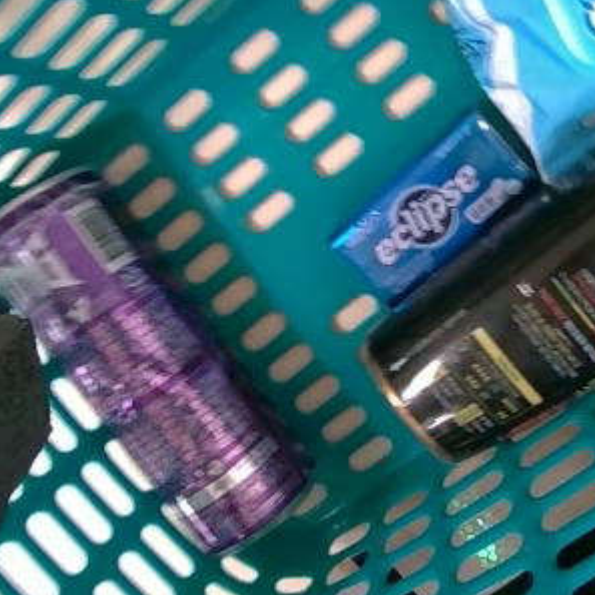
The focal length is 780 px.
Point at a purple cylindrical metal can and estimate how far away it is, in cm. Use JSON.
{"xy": [129, 341], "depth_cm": 28.2}
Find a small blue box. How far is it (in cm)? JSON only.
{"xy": [463, 185], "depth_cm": 29.5}
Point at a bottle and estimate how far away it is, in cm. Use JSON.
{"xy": [507, 337], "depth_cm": 26.3}
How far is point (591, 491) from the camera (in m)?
0.238
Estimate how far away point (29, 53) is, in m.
0.234
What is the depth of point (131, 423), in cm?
28.4
